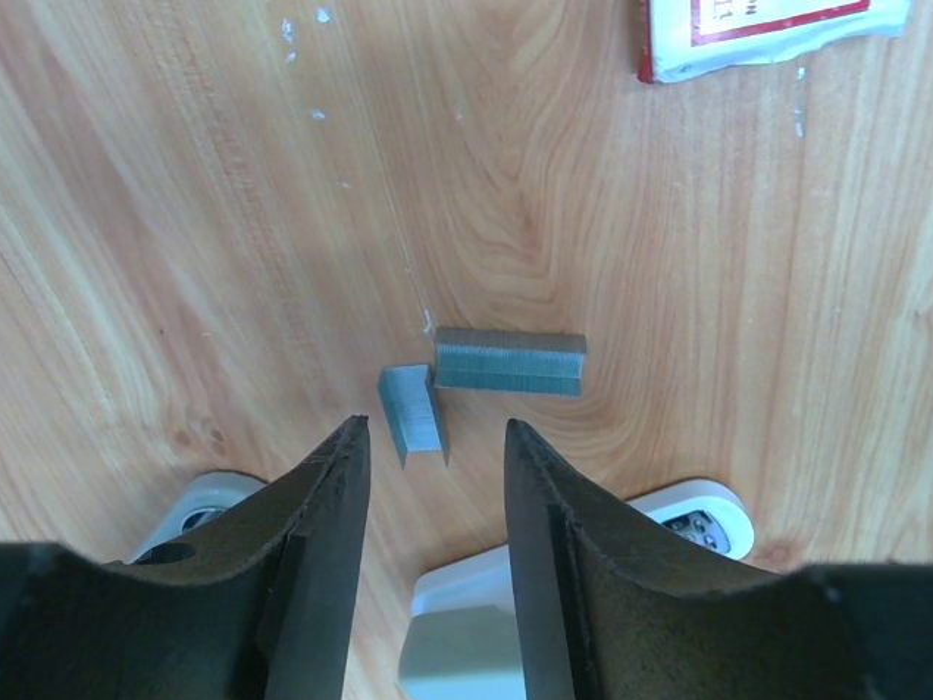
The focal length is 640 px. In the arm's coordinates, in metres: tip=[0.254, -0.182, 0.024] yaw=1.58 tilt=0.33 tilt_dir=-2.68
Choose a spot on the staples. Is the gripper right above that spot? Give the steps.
Staples: pixel (510, 362)
Going straight down, the gripper lands at: (445, 392)
Offset right in the picture: about 0.016 m
Offset up in the picture: about 0.013 m
Picture right, in the arm's axes = (cos(yaw), sin(yaw)) = (cos(1.58), sin(1.58)) = (-0.009, 1.000)
Picture up, in the arm's axes = (-sin(yaw), cos(yaw)) = (-1.000, -0.009)
Move = offset right * picture right + offset up * picture up = 0.016 * (-0.009, 1.000) + 0.013 * (-1.000, -0.009) = (-0.013, 0.016) m
New position = tip + move = (0.254, -0.182) + (-0.013, 0.016) = (0.241, -0.166) m
Distance to move = sqrt((-0.013)^2 + 0.016^2) = 0.021 m
Lined up (within 0.02 m)? 0.021 >= 0.02, so no
